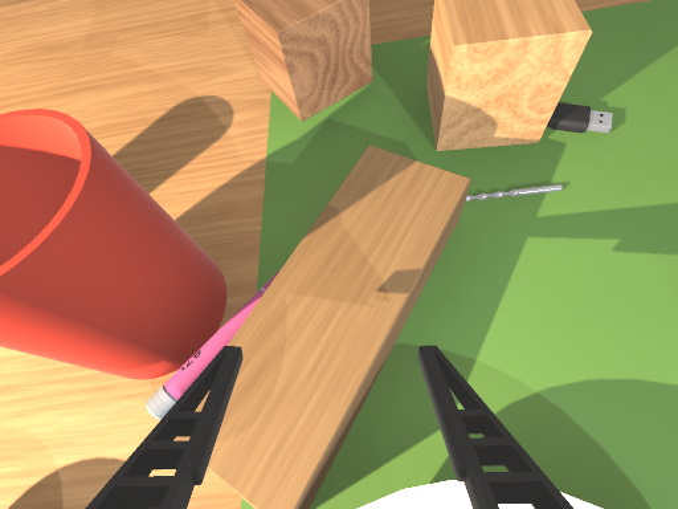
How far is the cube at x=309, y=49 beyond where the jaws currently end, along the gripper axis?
6.0 inches
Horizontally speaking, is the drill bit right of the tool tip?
Yes
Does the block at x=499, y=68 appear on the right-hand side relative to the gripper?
Yes
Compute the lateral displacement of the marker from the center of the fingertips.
2.3 inches to the left
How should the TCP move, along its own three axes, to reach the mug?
2.8 inches to the left, 1.1 inches up, 0.4 inches forward
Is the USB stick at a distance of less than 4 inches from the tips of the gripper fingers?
No
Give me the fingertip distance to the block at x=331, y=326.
1.0 inches
